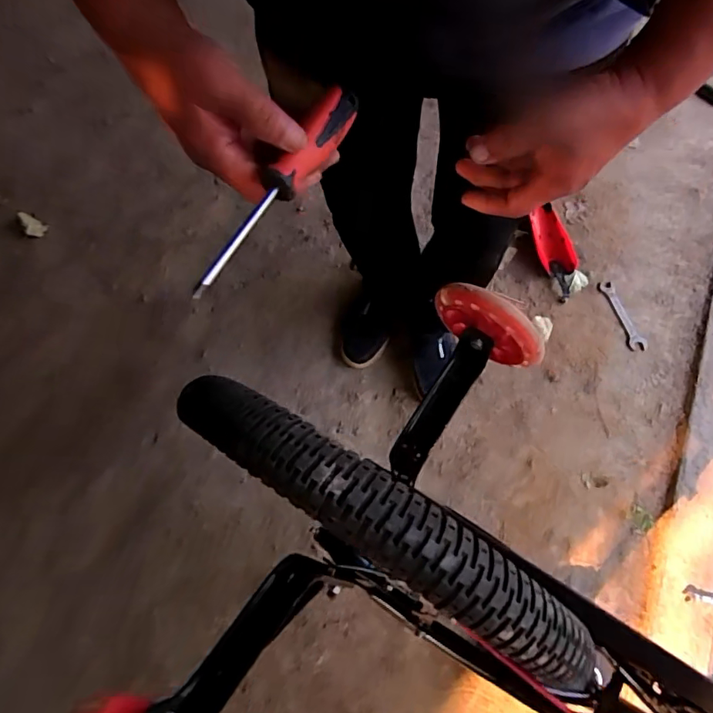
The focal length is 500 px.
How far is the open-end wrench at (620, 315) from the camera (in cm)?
116.6
